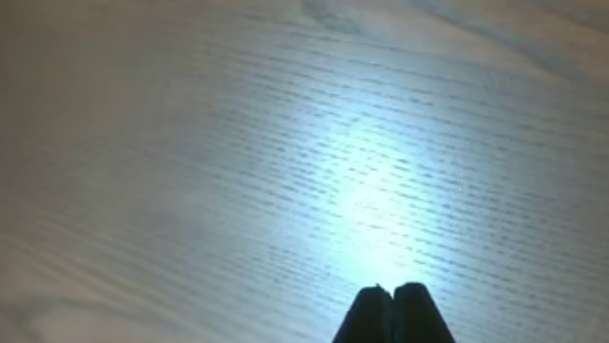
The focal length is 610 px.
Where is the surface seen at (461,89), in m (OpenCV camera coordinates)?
(0.060, -0.031, 0.226)

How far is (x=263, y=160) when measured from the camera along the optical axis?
0.914ft

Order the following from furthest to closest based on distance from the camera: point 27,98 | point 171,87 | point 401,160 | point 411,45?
point 27,98
point 171,87
point 401,160
point 411,45

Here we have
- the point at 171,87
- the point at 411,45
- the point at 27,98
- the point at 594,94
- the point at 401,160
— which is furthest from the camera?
the point at 27,98

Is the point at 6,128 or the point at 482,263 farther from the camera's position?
the point at 6,128

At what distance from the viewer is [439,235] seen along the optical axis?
256mm

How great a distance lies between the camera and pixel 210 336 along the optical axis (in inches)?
13.30

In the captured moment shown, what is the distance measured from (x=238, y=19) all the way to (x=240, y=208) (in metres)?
0.090

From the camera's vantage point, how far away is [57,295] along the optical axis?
377 millimetres

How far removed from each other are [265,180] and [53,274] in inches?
6.34

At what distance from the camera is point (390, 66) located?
0.235m

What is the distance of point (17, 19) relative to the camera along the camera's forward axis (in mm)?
306

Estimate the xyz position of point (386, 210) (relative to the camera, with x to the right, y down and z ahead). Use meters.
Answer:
(0.036, 0.017, 0.262)

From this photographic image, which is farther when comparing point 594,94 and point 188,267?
point 188,267

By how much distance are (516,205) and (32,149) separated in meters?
0.248

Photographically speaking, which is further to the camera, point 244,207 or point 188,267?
point 188,267

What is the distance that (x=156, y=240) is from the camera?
0.326 metres

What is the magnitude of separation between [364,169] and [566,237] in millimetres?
86

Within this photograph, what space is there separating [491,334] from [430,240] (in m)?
0.051

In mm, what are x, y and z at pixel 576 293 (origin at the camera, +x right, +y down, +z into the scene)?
(110, 50, 240)

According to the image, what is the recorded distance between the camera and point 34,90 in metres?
0.320

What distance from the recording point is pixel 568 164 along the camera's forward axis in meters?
0.220

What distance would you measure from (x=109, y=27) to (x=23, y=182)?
11.5 centimetres
